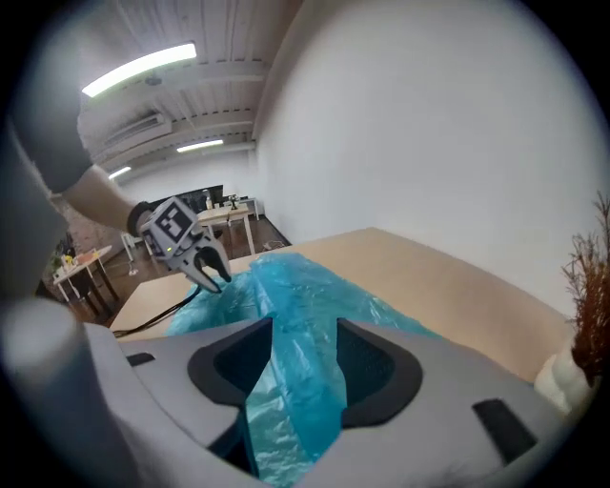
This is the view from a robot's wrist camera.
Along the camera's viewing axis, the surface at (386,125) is 46.0 cm out.
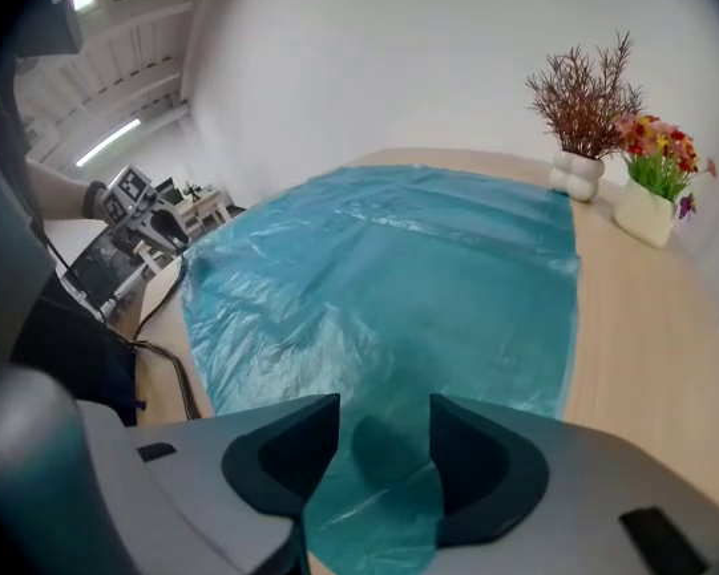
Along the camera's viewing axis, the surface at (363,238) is 25.3 cm out.
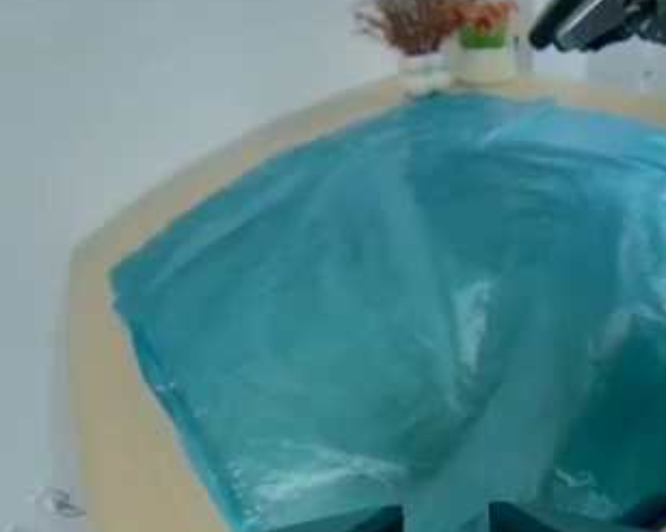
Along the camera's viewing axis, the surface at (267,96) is 81.2 cm out.
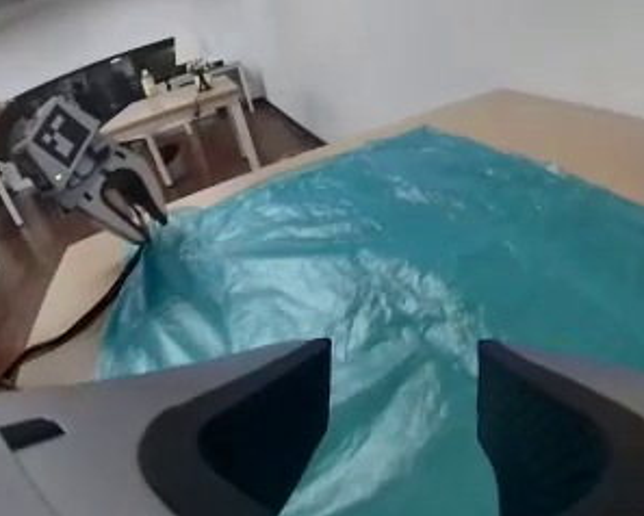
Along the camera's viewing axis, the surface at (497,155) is 42.5 cm out.
